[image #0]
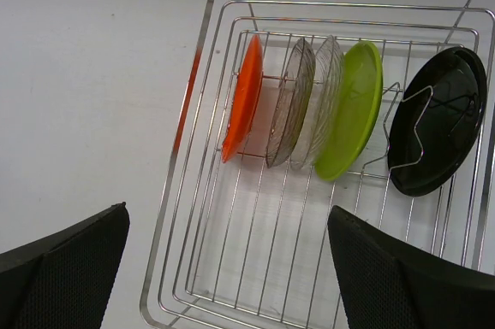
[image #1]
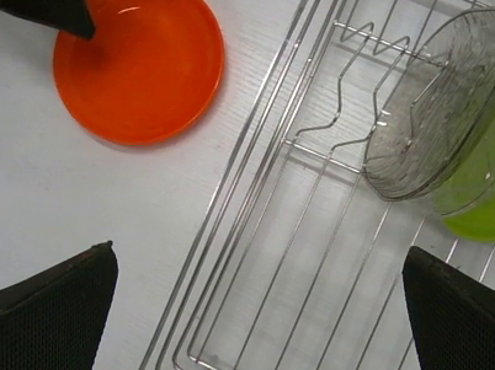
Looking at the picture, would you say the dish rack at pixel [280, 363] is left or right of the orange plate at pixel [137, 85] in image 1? Right
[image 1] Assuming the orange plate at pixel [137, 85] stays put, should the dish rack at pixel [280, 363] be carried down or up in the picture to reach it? Up
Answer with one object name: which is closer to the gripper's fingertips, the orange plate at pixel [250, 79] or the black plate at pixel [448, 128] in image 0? The orange plate
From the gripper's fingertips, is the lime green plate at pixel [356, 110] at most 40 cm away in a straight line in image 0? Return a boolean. True
